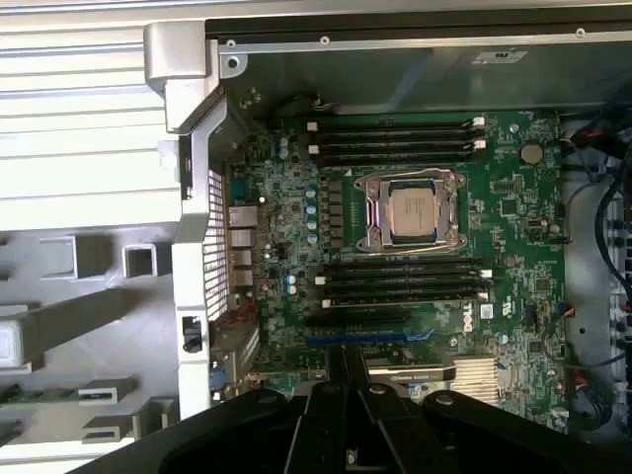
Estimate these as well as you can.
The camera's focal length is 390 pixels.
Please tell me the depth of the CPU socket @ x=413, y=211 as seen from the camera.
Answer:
about 0.349 m
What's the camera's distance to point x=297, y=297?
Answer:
about 0.359 m
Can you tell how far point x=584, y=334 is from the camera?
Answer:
about 0.358 m
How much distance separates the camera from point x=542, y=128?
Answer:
about 0.354 m
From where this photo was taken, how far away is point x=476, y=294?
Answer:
about 0.350 m
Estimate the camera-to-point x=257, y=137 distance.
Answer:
about 0.356 m
